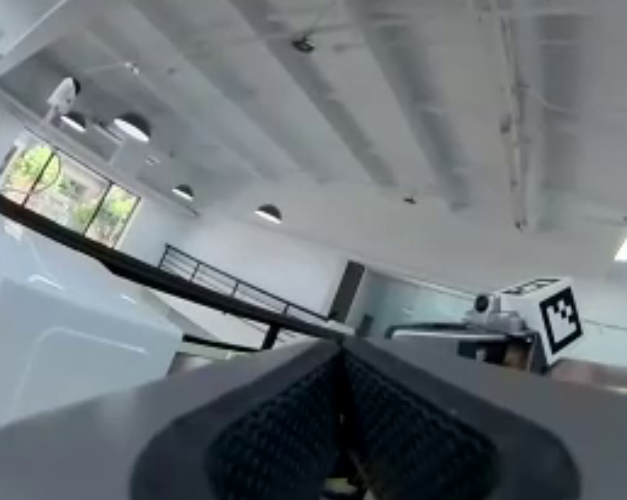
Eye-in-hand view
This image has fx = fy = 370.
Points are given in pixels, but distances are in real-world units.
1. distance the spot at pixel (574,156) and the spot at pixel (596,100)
About 95.1 cm.
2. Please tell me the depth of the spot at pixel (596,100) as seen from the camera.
About 245.2 cm.
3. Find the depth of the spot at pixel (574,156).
About 329.1 cm.
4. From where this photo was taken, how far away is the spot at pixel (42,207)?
About 694.7 cm.
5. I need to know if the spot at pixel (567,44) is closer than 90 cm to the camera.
No.
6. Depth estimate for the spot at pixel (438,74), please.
About 323.0 cm.
